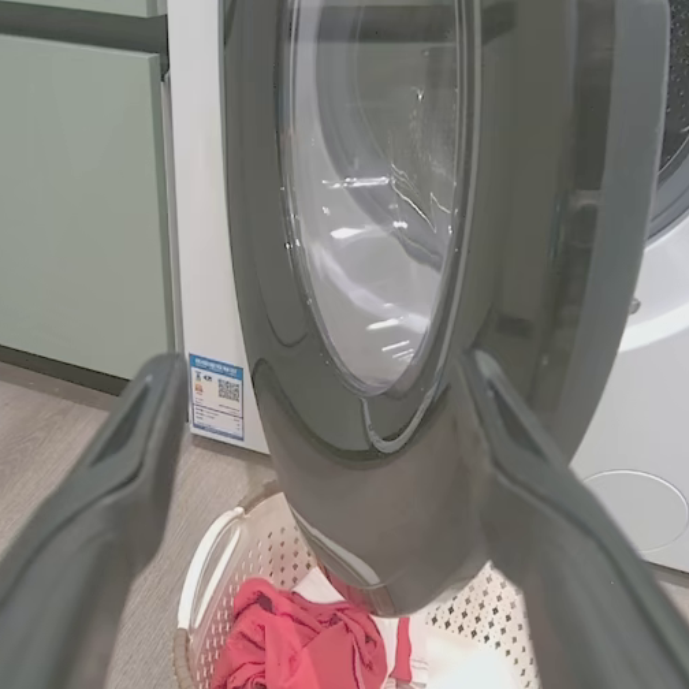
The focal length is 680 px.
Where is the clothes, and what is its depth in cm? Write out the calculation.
Pixel: (302, 669)
Edges: (226, 642), (383, 688)
Span in the image = sqrt((383 - 226)^2 + (688 - 642)^2) = 164 px
Actual span ≈ 11.9 cm
Distance from the camera = focal length * actual span / span in the image = 680 * 11.9 / 164 = 49.3 cm
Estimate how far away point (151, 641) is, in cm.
60.8
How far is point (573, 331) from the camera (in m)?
0.148
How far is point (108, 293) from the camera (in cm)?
74.9
